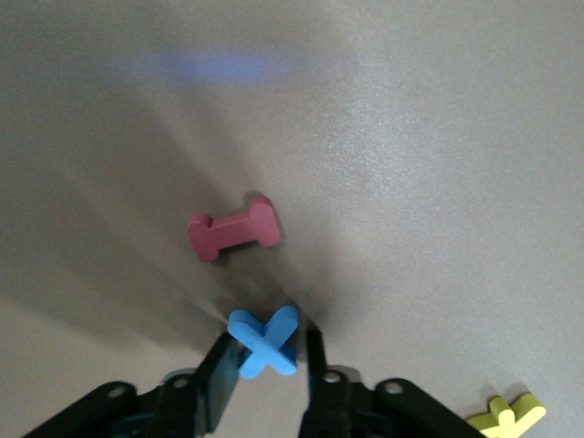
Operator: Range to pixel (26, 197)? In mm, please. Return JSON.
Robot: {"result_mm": 122}
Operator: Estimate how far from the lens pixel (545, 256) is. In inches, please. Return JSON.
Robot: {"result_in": 5.7}
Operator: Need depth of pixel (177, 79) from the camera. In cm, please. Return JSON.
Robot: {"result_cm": 11.2}
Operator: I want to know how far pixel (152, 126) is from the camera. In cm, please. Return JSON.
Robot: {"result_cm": 11.6}
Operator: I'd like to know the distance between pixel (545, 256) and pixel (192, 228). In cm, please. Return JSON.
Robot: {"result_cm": 14.2}
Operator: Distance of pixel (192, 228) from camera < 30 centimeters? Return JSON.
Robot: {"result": true}
